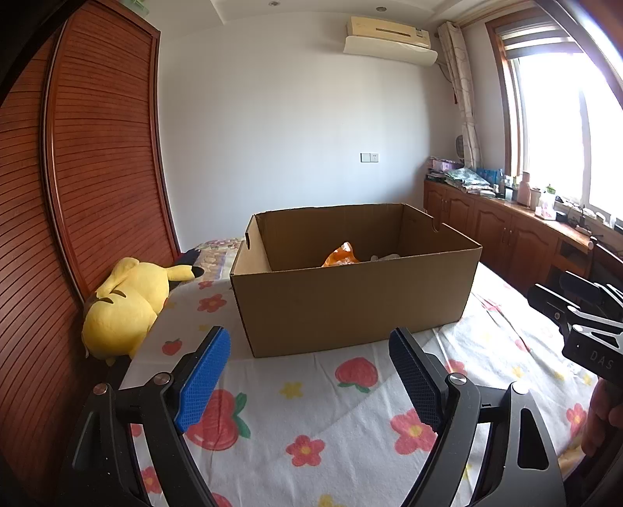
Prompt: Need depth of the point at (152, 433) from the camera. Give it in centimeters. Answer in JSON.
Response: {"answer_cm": 4.1}

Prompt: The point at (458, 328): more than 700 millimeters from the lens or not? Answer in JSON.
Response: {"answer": false}

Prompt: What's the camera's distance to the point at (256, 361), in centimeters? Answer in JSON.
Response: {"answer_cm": 26.1}

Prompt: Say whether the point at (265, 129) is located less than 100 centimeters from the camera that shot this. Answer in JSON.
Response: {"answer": false}

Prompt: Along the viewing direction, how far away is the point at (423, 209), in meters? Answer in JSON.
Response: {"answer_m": 2.040}

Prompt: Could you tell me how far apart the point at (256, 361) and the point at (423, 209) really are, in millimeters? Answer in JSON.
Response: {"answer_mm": 2185}

